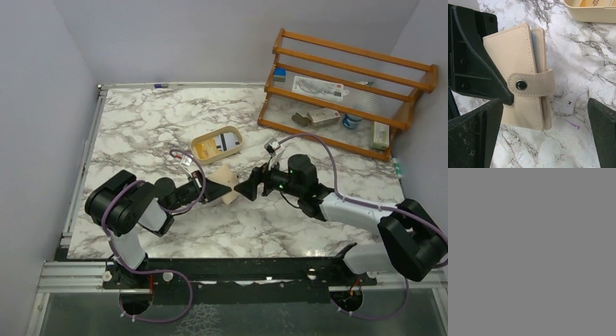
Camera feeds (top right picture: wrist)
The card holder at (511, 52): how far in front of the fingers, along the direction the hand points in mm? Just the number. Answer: 43
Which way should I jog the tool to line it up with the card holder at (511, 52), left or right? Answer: left
